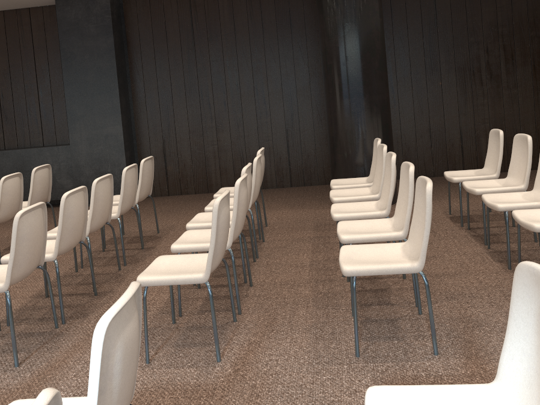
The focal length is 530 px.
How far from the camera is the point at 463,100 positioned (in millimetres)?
7657

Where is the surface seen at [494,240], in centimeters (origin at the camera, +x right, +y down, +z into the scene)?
(197, 32, 478)

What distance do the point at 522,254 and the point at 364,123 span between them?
2.38 meters

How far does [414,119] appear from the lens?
7.79 metres

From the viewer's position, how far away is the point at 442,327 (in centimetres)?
328

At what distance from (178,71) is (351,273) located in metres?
5.78

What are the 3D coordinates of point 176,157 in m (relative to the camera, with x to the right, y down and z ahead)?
(-1.46, -0.71, 8.19)

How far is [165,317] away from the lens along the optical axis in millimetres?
3772

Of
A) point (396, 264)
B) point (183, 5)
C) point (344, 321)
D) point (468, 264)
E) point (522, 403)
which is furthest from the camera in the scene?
point (183, 5)

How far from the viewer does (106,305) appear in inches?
161

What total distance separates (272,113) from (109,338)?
6624 mm

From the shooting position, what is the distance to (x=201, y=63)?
7856mm

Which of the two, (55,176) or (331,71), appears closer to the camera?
(331,71)

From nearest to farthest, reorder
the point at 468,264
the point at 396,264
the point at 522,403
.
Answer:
the point at 522,403, the point at 396,264, the point at 468,264

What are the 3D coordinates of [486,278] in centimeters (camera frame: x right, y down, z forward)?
(155, 53, 394)

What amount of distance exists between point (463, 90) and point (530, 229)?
15.2 feet

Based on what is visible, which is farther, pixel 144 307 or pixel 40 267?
pixel 40 267

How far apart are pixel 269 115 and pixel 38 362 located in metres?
5.33

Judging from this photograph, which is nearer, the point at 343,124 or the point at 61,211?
the point at 61,211

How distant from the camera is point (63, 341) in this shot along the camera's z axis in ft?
11.7

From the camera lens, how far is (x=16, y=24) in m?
7.96

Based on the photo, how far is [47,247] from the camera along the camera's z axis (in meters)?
4.07

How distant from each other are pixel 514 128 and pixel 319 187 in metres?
2.98
